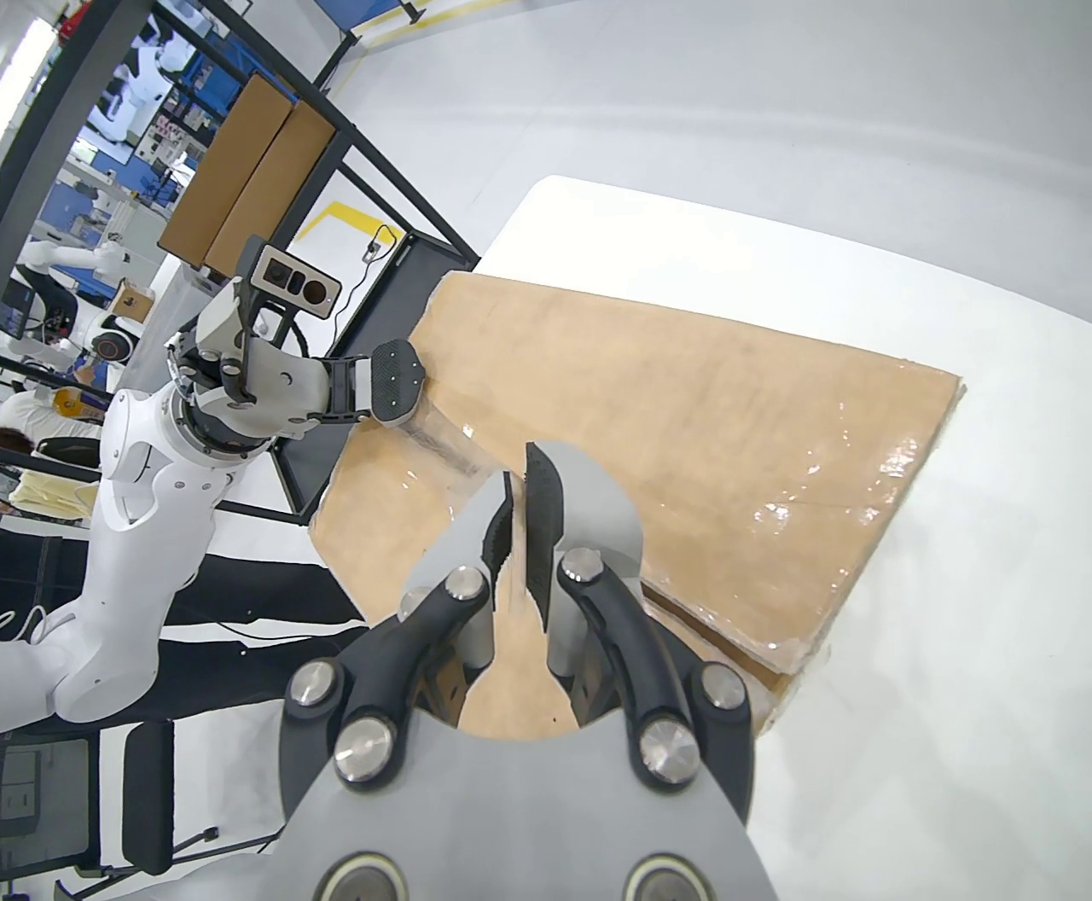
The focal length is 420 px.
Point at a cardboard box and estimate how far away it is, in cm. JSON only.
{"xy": [259, 111], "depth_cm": 60.2}
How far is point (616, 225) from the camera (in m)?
0.47
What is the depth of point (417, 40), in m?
2.76
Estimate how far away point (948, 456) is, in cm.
25.1
